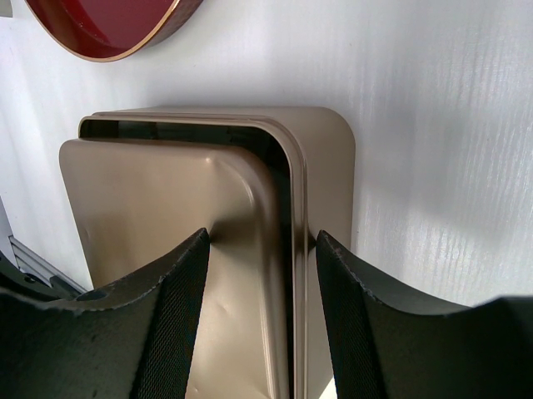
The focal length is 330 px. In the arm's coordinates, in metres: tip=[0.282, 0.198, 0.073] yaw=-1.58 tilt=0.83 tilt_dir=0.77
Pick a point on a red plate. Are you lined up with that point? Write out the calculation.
Red plate: pixel (97, 29)
Spot straight below the gripper: (261, 238)
Error right in the image ≈ -0.215 m
Error up in the image ≈ 0.112 m
Image right, in the arm's axes = (cos(yaw), sin(yaw)) = (cos(-1.58), sin(-1.58)) = (-0.009, -1.000)
Image up, in the arm's axes = (-sin(yaw), cos(yaw)) = (1.000, -0.009)
Move = error right * image right + error up * image up = -0.215 * (-0.009, -1.000) + 0.112 * (1.000, -0.009) = (0.114, 0.214) m
New position = tip + move = (0.282, 0.198) + (0.114, 0.214) = (0.396, 0.412) m
Distance to move = sqrt(0.114^2 + 0.214^2) = 0.242 m
Lined up (within 0.02 m)? 0.242 >= 0.02, so no
